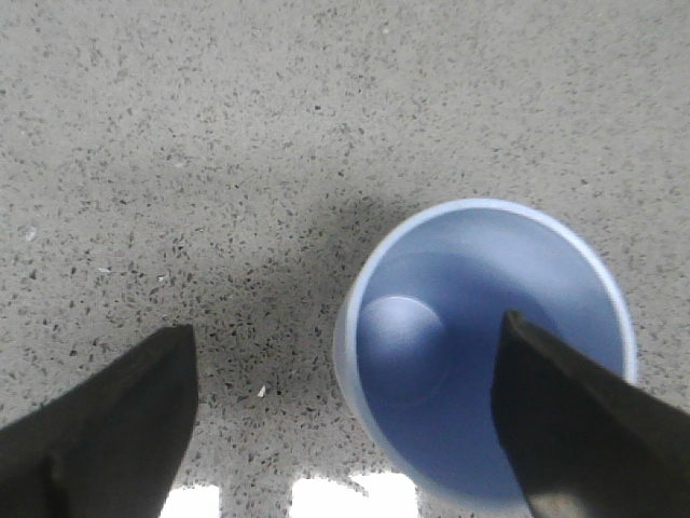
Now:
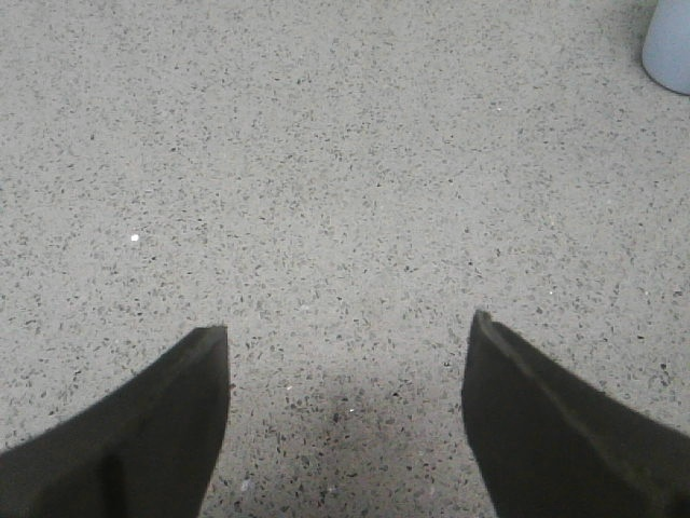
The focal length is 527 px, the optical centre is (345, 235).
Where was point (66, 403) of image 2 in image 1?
out of view
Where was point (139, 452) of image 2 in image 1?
on the gripper
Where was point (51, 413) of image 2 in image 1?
out of view
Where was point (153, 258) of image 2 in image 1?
out of view
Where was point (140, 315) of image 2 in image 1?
out of view
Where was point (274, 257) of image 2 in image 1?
out of view
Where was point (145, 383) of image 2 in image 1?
on the gripper
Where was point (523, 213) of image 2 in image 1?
out of view
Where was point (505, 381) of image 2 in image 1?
on the gripper
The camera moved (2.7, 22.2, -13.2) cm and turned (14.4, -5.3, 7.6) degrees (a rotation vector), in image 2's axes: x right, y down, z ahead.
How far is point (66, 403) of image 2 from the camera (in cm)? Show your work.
In image 1: out of view, so can't triangulate
Depth by eye ≈ 24.0 cm
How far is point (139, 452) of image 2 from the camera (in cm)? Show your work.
In image 1: it moves with the camera, so can't triangulate
Depth by eye ≈ 7.6 cm
